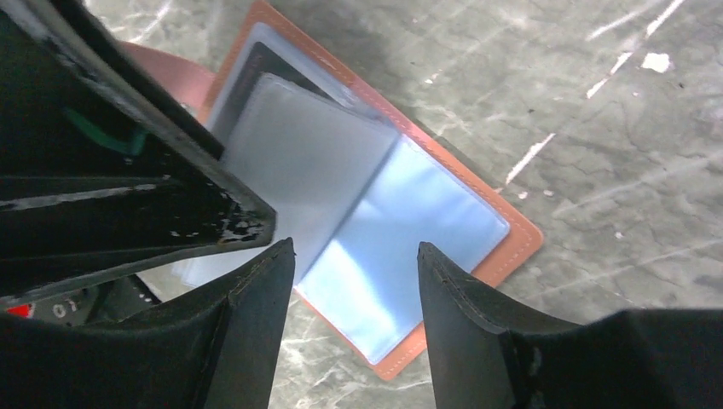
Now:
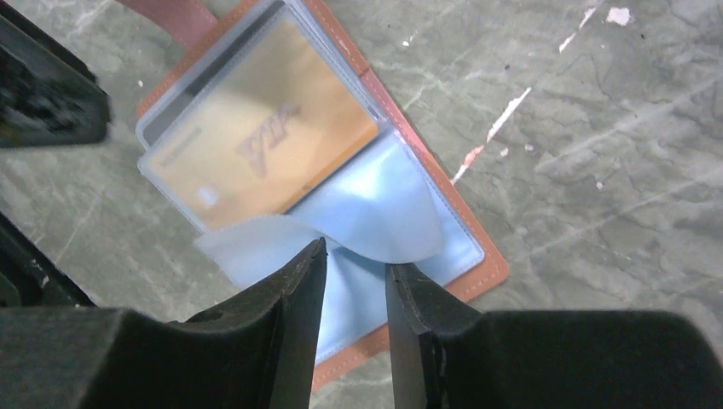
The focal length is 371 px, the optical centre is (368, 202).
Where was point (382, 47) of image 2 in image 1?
[405, 83]
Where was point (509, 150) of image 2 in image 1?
[528, 193]
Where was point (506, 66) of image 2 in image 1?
[530, 110]
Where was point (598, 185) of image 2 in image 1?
[618, 235]
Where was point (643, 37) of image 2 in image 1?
[681, 86]
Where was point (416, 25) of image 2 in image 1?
[440, 63]
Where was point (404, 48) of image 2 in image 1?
[427, 85]
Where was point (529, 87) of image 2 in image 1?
[552, 132]
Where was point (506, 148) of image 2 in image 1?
[525, 192]
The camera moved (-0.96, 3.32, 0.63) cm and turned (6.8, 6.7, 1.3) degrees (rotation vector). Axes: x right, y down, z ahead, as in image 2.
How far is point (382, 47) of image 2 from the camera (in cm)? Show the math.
Same point in image 1: (405, 83)
Lens distortion: small
Without the rotation = (405, 83) rotated by (-6.8, -6.7, -1.3) degrees = (359, 130)
Disparity in y = 130 - 47 = 83 px
Pixels from centre = 130 - 202 = -72 px
Depth = (focal length · move down - pixels from centre · move ahead) / disparity = (371 · 3.32 - (-72) · 0.63) / 83 = (1231.72 - (-45.36)) / 83 = 1277.08 / 83 = 15.4 cm
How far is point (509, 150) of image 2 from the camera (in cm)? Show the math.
Same point in image 1: (528, 193)
Lens distortion: small
Without the rotation = (528, 193) rotated by (-6.8, -6.7, -1.3) degrees = (479, 234)
Disparity in y = 234 - 150 = 84 px
Pixels from centre = 234 - 202 = 32 px
Depth = (focal length · move down - pixels from centre · move ahead) / disparity = (371 · 3.32 - 32 · 0.63) / 84 = (1231.72 - 20.16) / 84 = 1211.56 / 84 = 14.4 cm
